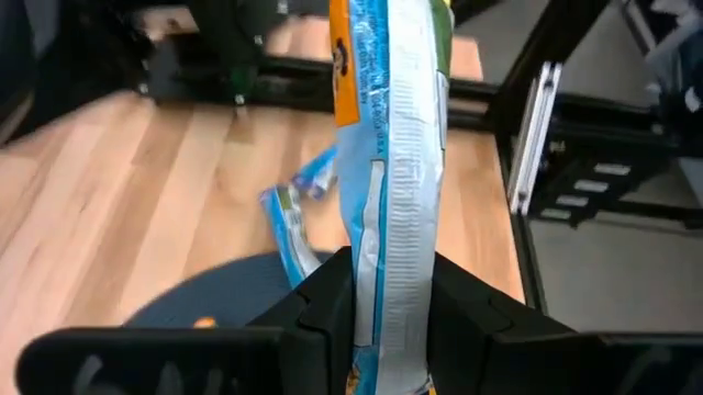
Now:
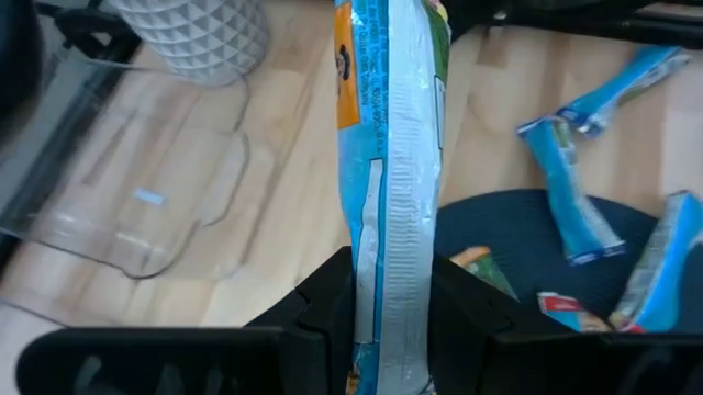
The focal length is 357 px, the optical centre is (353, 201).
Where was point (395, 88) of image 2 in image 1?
moved
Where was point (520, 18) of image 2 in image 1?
[262, 98]
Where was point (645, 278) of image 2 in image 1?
hidden
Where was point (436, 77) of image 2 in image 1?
moved
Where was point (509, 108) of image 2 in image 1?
[253, 178]
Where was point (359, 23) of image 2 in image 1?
moved
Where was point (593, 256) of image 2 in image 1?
hidden
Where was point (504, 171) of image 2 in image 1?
[246, 239]
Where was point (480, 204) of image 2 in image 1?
[221, 274]
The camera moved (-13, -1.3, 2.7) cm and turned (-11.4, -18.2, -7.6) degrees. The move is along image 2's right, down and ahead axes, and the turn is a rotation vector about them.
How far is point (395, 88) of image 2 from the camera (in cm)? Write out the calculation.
In image 1: it moved, so can't triangulate
Depth by eye ≈ 8.5 cm
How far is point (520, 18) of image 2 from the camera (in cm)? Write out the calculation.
In image 1: (262, 98)
Lens distortion: small
Without the rotation = (262, 98) rotated by (11.4, 18.2, 7.6) degrees = (395, 14)
Disparity in x = 395 − 520 = -125 px
Pixels from centre = 395 − 353 = 42 px
Depth = (focal length × move right − pixels from centre × move ahead) / disparity = (357 × (-13) − 42 × 2.7) / (-125) = (-4641 − 113.4) / (-125) = -4754.4 / (-125) = 38.0 cm
